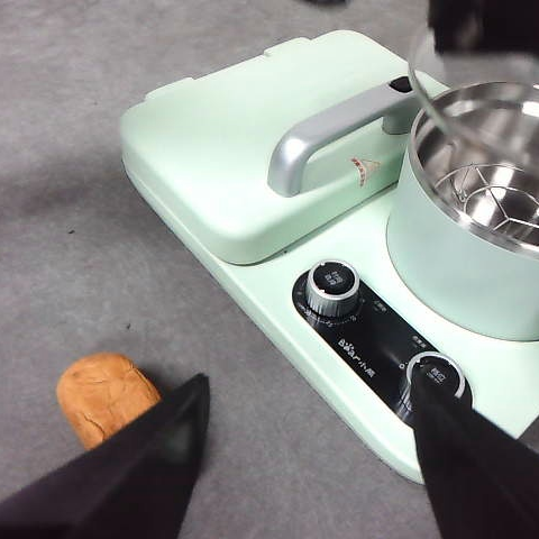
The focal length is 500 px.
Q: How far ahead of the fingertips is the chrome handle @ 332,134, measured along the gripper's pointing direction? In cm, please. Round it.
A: 24
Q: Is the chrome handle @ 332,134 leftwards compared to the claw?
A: no
